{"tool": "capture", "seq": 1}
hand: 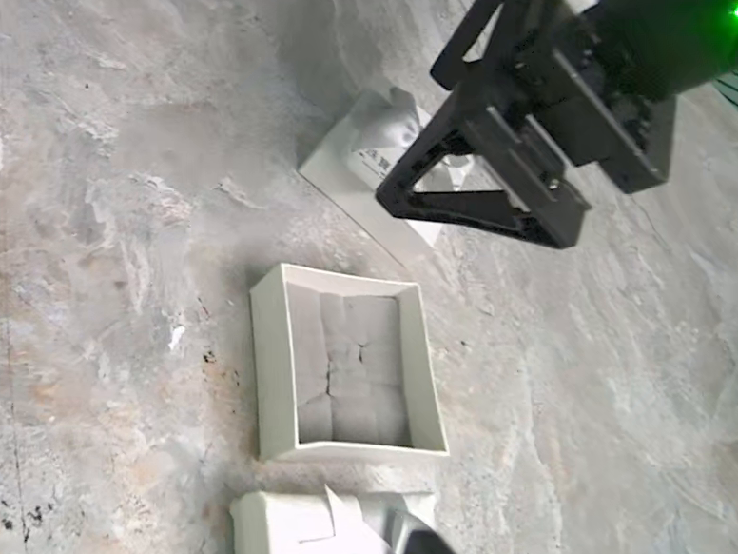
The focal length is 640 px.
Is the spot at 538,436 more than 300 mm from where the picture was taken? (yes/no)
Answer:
yes
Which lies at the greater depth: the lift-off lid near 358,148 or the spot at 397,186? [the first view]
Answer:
The lift-off lid near 358,148 sits farther back.
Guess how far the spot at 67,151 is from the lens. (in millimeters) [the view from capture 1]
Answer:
273 mm.
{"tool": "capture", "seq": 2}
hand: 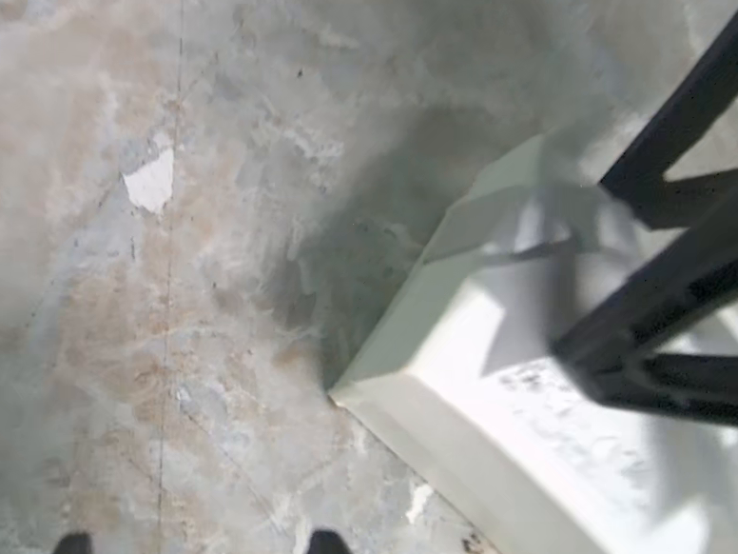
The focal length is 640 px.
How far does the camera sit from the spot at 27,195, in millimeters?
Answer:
The depth is 165 mm.
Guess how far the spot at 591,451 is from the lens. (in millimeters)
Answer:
It's about 166 mm away.
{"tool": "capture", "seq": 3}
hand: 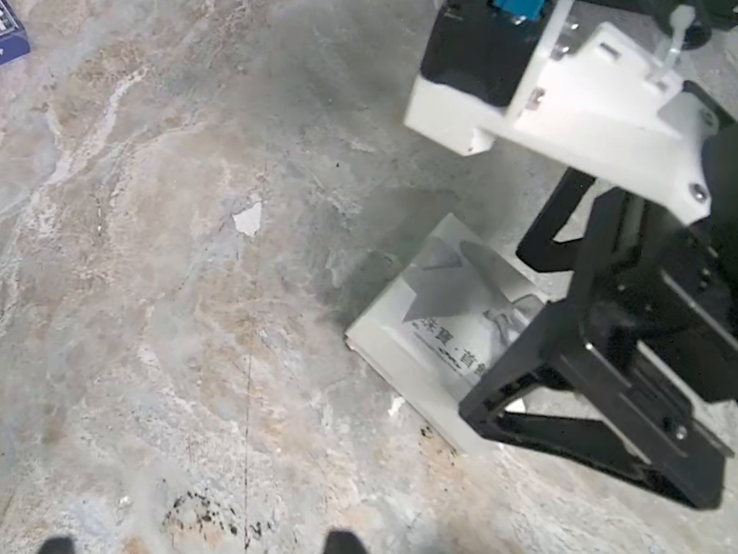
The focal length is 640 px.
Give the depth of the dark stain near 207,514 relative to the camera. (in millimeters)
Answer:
I'd say 279 mm.
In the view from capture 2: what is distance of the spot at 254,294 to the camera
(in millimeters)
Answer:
Around 186 mm.
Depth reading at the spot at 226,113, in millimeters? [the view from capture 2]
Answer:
Looks like 197 mm.
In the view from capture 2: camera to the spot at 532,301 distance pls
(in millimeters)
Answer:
Roughly 168 mm.
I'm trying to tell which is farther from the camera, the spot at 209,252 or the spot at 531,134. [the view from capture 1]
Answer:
My answer is the spot at 209,252.
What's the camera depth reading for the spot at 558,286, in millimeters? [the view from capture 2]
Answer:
Close to 173 mm.
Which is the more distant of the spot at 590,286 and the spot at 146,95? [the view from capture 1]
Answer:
The spot at 590,286 sits farther back.
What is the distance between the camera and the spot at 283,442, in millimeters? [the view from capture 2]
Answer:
About 179 mm from the camera.
